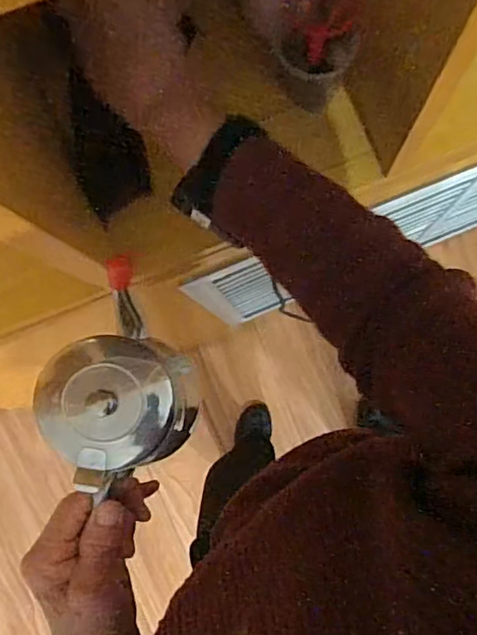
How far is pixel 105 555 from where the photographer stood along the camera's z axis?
37.3 cm

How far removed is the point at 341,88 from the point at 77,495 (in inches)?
15.77

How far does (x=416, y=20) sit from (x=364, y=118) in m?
0.08

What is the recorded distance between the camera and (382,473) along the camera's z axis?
318 mm

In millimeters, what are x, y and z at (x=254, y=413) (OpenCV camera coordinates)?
(54, 255, 1360)

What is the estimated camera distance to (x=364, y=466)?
330 mm

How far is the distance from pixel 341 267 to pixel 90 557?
0.861ft

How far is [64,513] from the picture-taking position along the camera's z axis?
37.3 cm

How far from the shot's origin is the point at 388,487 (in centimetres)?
31.3

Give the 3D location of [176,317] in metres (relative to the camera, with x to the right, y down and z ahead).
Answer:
(-0.134, 0.016, 1.405)

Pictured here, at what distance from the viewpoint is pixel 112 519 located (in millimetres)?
376

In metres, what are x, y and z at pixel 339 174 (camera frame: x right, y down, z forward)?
(0.102, -0.130, 0.532)

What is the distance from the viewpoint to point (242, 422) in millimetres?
1356

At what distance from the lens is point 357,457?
0.34 metres

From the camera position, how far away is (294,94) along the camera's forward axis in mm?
520
